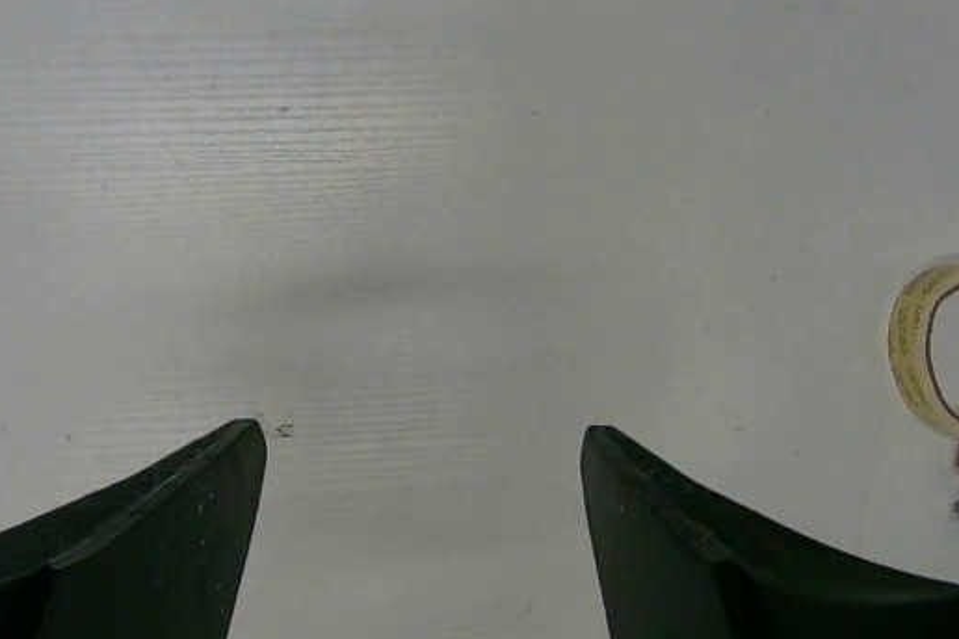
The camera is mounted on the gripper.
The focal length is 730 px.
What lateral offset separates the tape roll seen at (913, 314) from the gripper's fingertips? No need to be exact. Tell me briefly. Roughly 0.23 m right for the tape roll seen at (913, 314).
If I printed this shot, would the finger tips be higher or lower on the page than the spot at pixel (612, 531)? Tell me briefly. In the shot, the finger tips appear higher than the spot at pixel (612, 531).
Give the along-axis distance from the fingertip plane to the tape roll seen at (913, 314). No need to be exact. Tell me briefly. About 0.15 m along the axis.
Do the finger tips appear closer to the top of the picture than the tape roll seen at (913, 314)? No.
